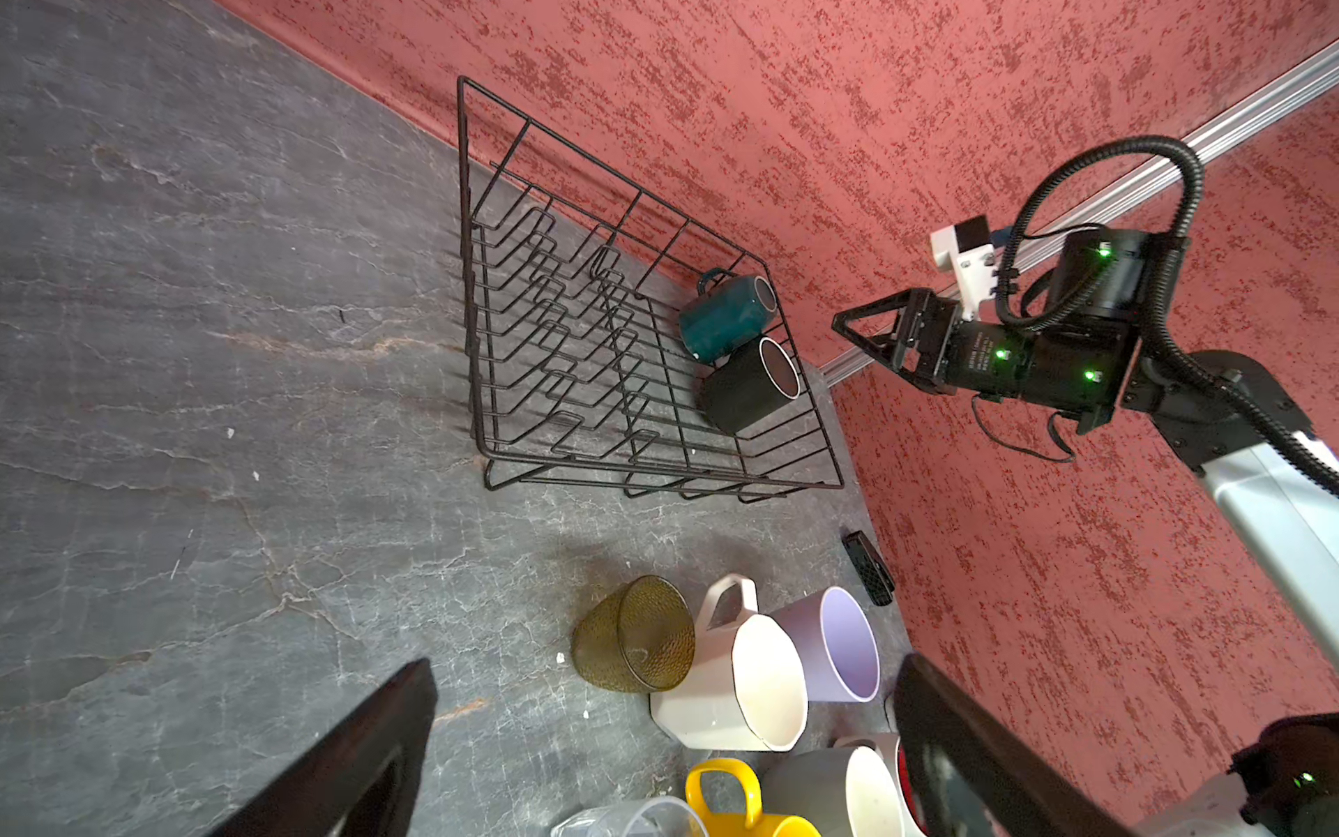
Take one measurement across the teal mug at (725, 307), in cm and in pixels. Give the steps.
Real span: about 12.7 cm
Edges: (680, 334), (768, 283)
Apparent span = sqrt((768 - 680)^2 + (334 - 283)^2) = 102 px
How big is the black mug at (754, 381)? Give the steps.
Real span: about 12.4 cm
Edges: (706, 415), (790, 357)
Apparent span = sqrt((790 - 706)^2 + (415 - 357)^2) = 102 px
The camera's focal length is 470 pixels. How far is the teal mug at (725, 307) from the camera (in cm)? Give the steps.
Distance from the camera = focal length * real span / apparent span = 470 * 12.7 / 102 = 58.5 cm
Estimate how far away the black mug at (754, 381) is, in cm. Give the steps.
Distance from the camera = focal length * real span / apparent span = 470 * 12.4 / 102 = 57.1 cm
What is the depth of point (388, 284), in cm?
40.3
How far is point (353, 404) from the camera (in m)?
0.344
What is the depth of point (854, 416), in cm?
99.4
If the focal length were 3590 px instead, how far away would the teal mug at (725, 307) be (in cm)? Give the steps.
Distance from the camera = focal length * real span / apparent span = 3590 * 12.7 / 102 = 447.0 cm
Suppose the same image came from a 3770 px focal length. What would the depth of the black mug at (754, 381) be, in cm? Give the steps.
Distance from the camera = focal length * real span / apparent span = 3770 * 12.4 / 102 = 458.3 cm
